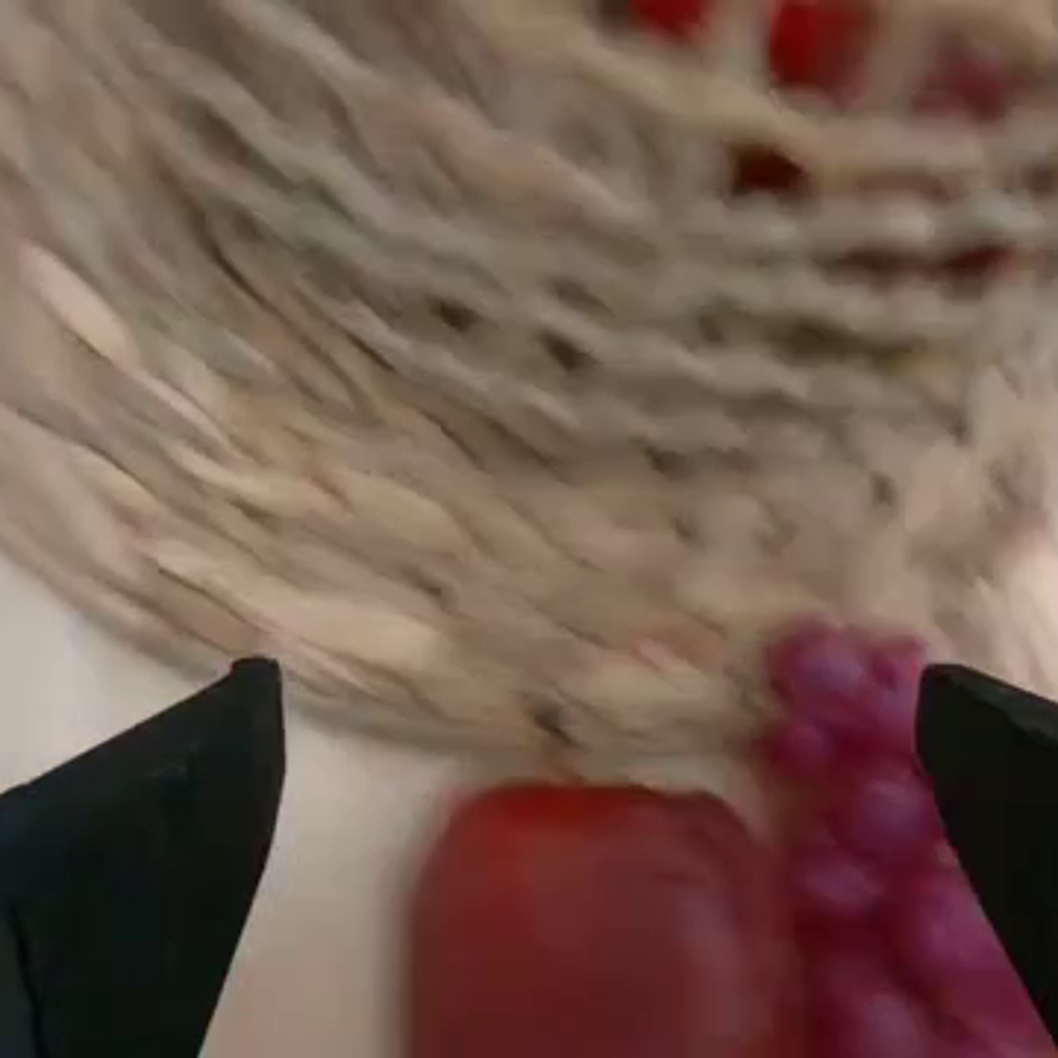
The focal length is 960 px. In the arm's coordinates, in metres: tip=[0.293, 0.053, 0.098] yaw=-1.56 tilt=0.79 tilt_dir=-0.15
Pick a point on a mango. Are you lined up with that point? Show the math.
Mango: at (565, 912)
Spot straight below the gripper: (540, 778)
Error right in the picture ~ 0.003 m
Error up in the picture ~ -0.021 m
Picture right, in the arm's axes = (cos(yaw), sin(yaw)) = (cos(-1.56), sin(-1.56)) = (0.011, -1.000)
Picture up, in the arm's axes = (-sin(yaw), cos(yaw)) = (1.000, 0.011)
Move = error right * picture right + error up * picture up = 0.003 * (0.011, -1.000) + (-0.021) * (1.000, 0.011) = (-0.021, -0.003) m
Goal = tip + move = (0.293, 0.053) + (-0.021, -0.003) = (0.272, 0.050) m
Length of the move = sqrt((-0.021)**2 + (-0.003)**2) = 0.021 m
Lined up (within 0.02 m)? 0.021 >= 0.02, so no
